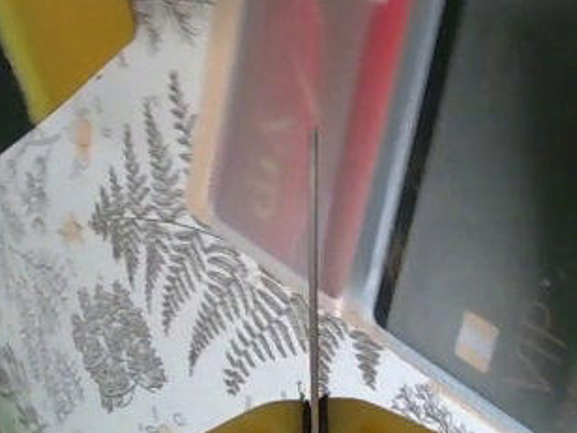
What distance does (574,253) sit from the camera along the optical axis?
5.29 inches

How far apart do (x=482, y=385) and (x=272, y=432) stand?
8.3 cm

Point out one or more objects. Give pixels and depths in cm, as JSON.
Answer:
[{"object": "black credit card", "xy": [551, 197], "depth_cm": 13.6}, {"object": "glossy red credit card", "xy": [308, 85], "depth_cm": 18.9}]

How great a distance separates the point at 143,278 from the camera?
274 mm

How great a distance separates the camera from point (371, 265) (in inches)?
6.81

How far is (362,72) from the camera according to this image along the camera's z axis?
17.2 centimetres

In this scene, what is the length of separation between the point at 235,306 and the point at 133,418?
0.295 feet

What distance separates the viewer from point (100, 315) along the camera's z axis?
30.5 cm

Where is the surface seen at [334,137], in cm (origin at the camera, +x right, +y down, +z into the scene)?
(1.1, -2.0, 18.2)

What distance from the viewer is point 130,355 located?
0.29m

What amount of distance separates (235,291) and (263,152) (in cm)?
4.8

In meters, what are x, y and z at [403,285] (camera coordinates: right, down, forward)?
(0.026, 0.015, 0.166)

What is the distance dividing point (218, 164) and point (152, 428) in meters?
0.11

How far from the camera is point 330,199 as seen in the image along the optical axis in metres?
0.18

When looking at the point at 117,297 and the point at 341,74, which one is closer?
the point at 341,74

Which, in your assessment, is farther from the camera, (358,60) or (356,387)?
(356,387)

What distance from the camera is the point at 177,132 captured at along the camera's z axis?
0.800 ft

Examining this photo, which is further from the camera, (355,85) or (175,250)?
(175,250)
